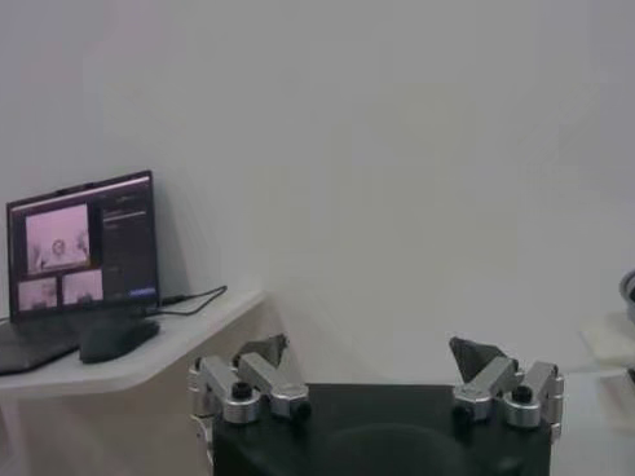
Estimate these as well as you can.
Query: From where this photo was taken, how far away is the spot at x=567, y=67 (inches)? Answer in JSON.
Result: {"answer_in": 23.9}
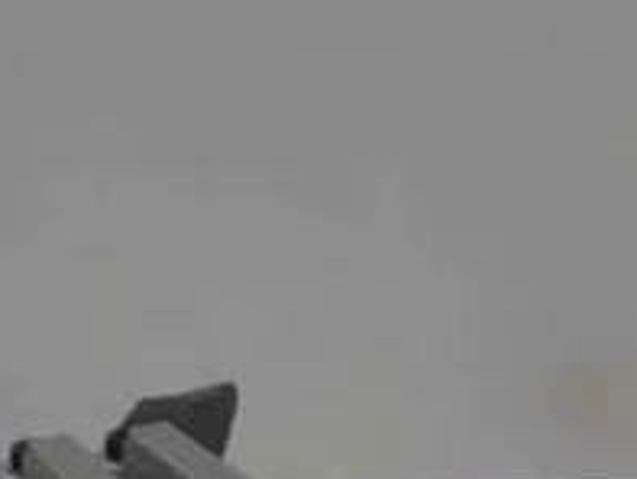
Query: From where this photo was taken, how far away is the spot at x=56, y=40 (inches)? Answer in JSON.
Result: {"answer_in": 26.0}
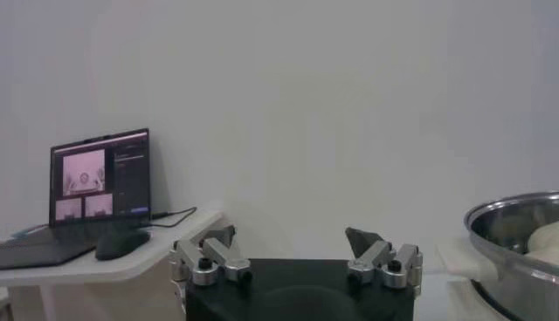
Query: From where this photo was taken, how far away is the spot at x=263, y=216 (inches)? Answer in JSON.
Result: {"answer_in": 29.8}
